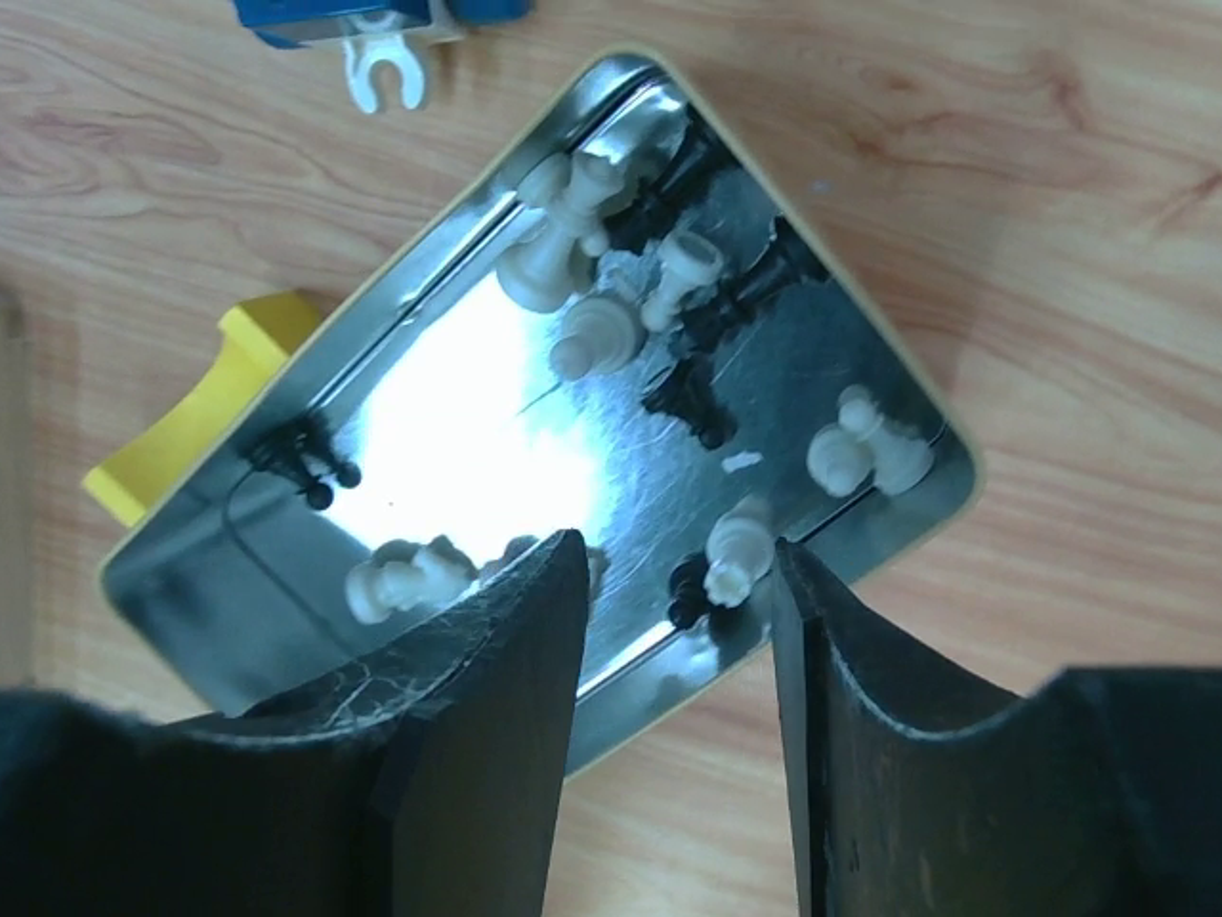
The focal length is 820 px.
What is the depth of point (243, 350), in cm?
20.4
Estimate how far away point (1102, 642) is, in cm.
22.4
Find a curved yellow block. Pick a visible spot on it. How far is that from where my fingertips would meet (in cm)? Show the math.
Where the fingertips would meet: at (675, 553), depth ≈ 14.9 cm
Curved yellow block: at (268, 323), depth ≈ 20.4 cm
Ahead = object depth − fingertip depth = 20.4 − 14.9 = 5.5 cm
Right of the fingertips ≈ -10.4 cm
Down from the fingertips ≈ -5.1 cm
Straight-line distance = √(ahead² + right² + down²) = √(5.5² + (-10.4)² + (-5.1)²) = 12.8 cm
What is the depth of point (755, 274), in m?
0.190
